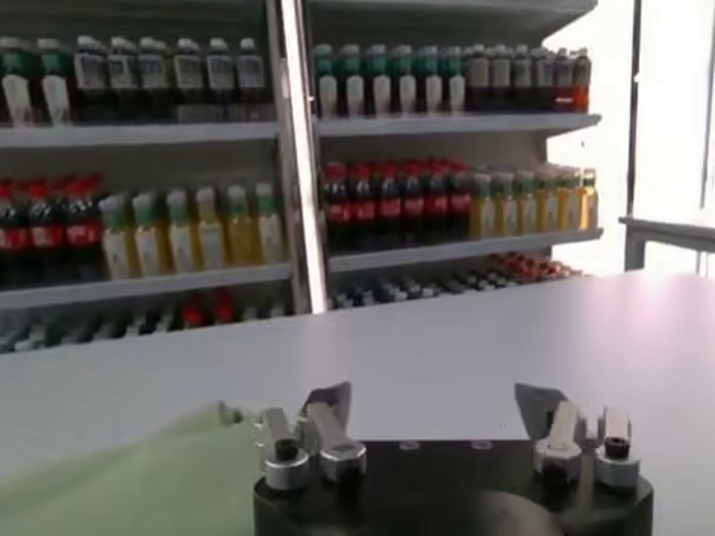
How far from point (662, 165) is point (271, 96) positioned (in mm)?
1872

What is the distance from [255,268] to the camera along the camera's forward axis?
129.6 centimetres

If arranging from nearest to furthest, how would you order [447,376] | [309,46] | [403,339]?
[447,376], [403,339], [309,46]

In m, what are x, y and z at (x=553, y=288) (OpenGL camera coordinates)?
(0.273, -0.028, -0.670)

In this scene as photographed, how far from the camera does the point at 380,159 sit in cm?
166.3

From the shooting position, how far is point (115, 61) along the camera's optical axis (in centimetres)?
119.9

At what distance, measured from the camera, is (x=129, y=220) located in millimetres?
1269

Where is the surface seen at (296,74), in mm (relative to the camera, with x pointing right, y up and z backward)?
(-134, 432, -1141)

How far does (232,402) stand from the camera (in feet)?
1.374

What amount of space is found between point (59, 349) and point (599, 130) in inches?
83.92

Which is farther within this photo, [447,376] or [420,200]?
[420,200]

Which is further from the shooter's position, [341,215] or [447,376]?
[341,215]

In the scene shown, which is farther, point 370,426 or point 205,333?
point 205,333

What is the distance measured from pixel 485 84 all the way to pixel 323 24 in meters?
0.513

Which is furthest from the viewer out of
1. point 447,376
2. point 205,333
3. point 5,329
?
point 5,329

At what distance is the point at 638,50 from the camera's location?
1340mm

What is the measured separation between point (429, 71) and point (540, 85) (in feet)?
1.150

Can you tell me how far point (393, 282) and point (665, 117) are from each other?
1587mm

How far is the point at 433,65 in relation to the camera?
136.4 cm

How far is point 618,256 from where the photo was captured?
7.229ft

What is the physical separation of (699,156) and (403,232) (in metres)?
1.780

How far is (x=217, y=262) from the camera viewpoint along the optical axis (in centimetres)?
129.7

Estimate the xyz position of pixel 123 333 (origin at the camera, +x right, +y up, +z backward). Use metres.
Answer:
(-0.597, -0.170, -1.338)
